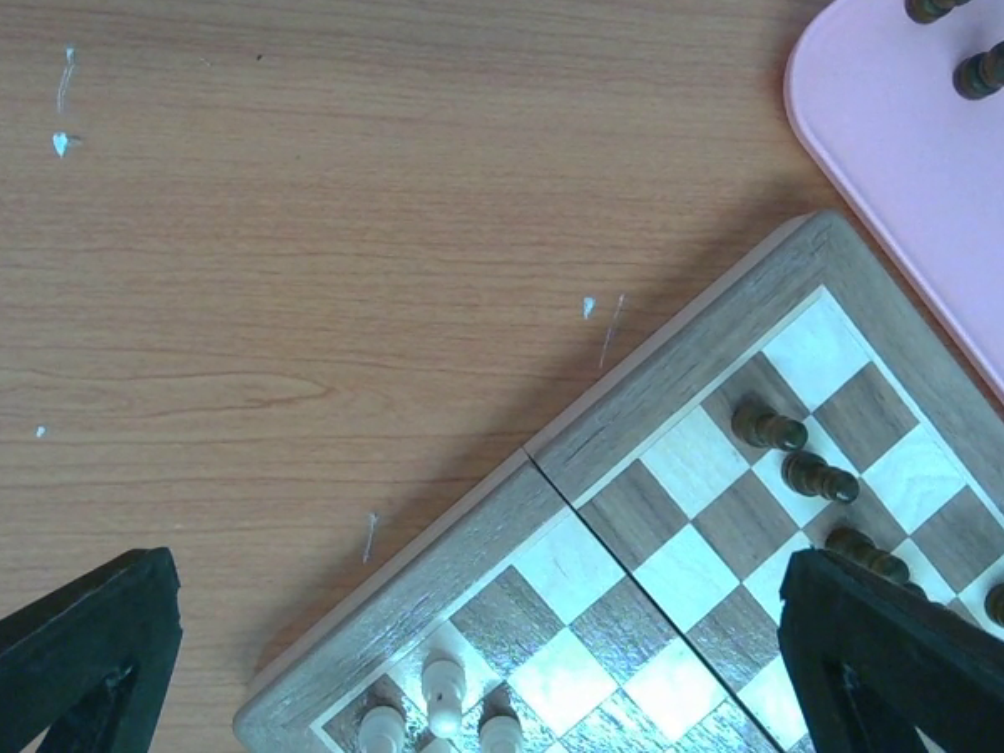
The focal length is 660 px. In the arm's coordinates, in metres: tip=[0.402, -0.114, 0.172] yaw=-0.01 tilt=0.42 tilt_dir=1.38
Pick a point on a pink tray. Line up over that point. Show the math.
Pink tray: at (919, 158)
Spot straight below the gripper: (447, 435)
Gap right in the image ~ 0.187 m
Gap up in the image ~ 0.109 m
Image right, in the arm's axes = (cos(yaw), sin(yaw)) = (cos(-0.01), sin(-0.01)) = (1.000, -0.010)
Image up, in the arm's axes = (-sin(yaw), cos(yaw)) = (0.010, 1.000)
Move = gap right * image right + gap up * image up = 0.187 * (1.000, -0.010) + 0.109 * (0.010, 1.000) = (0.188, 0.107) m
Goal = tip + move = (0.402, -0.114) + (0.188, 0.107) = (0.590, -0.007) m
Distance to move = sqrt(0.188**2 + 0.107**2) = 0.216 m
Lined up before moving (within 0.02 m)? 0.216 >= 0.02, so no
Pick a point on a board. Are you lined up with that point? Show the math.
Board: at (599, 586)
Spot straight below the gripper: (447, 435)
Gap right in the image ~ 0.054 m
Gap up in the image ~ -0.051 m
Image right, in the arm's axes = (cos(yaw), sin(yaw)) = (cos(-0.01), sin(-0.01)) = (1.000, -0.010)
Image up, in the arm's axes = (-sin(yaw), cos(yaw)) = (0.010, 1.000)
Move = gap right * image right + gap up * image up = 0.054 * (1.000, -0.010) + (-0.051) * (0.010, 1.000) = (0.053, -0.052) m
Goal = tip + move = (0.402, -0.114) + (0.053, -0.052) = (0.455, -0.166) m
Distance to move = sqrt(0.053**2 + (-0.052)**2) = 0.074 m
Lined up (within 0.02 m)? 0.074 >= 0.02, so no
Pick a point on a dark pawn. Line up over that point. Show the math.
Dark pawn: at (807, 472)
Spot straight below the gripper: (447, 435)
Gap right in the image ~ 0.123 m
Gap up in the image ~ -0.009 m
Image right, in the arm's axes = (cos(yaw), sin(yaw)) = (cos(-0.01), sin(-0.01)) = (1.000, -0.010)
Image up, in the arm's axes = (-sin(yaw), cos(yaw)) = (0.010, 1.000)
Move = gap right * image right + gap up * image up = 0.123 * (1.000, -0.010) + (-0.009) * (0.010, 1.000) = (0.123, -0.010) m
Goal = tip + move = (0.402, -0.114) + (0.123, -0.010) = (0.525, -0.124) m
Distance to move = sqrt(0.123**2 + (-0.010)**2) = 0.123 m
Lined up before moving (within 0.02 m)? 0.123 >= 0.02, so no
